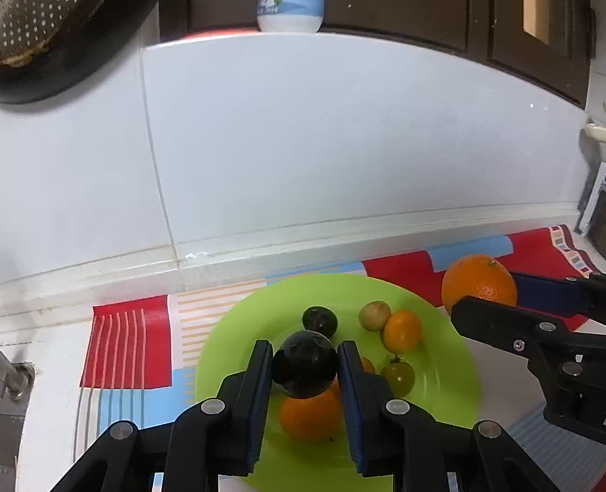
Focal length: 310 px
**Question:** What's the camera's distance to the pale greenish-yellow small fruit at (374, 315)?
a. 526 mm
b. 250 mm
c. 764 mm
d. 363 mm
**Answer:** b

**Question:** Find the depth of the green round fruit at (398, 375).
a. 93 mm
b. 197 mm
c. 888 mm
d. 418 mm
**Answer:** b

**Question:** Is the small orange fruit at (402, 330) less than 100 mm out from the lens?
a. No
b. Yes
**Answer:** a

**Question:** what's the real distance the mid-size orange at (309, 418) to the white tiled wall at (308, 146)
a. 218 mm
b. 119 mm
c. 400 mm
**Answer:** a

